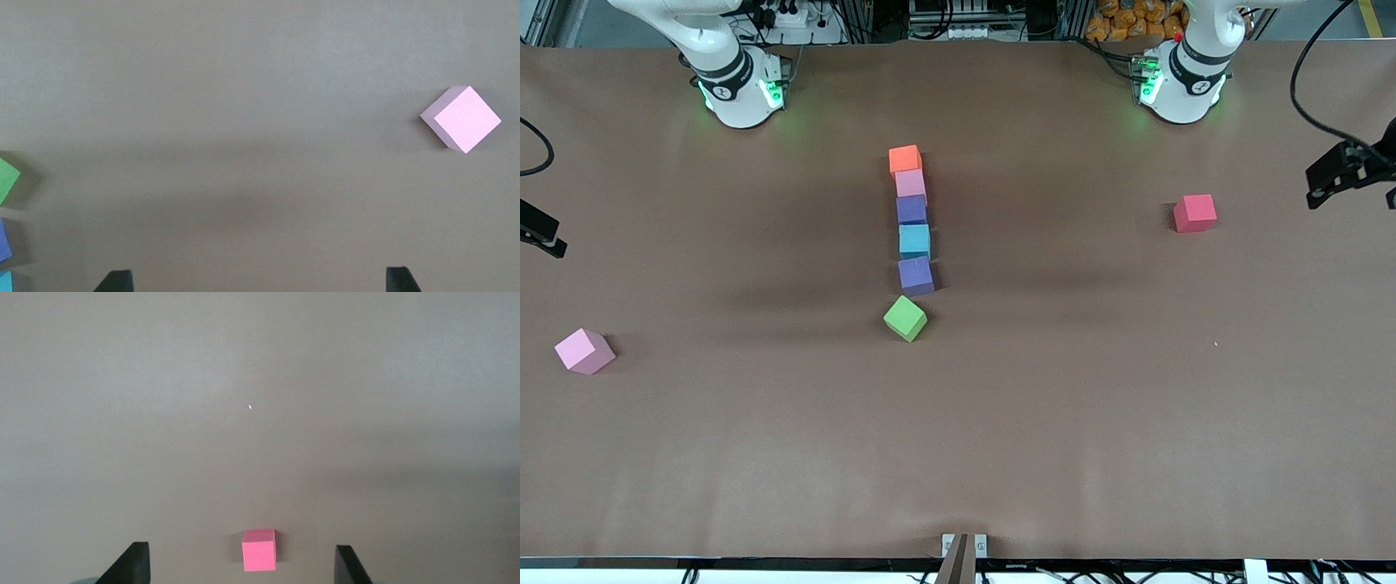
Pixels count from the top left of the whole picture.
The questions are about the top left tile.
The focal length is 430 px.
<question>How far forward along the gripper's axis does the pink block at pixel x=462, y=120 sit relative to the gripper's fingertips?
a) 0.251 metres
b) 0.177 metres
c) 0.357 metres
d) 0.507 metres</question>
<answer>c</answer>
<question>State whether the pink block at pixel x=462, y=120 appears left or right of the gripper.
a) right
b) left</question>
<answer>a</answer>
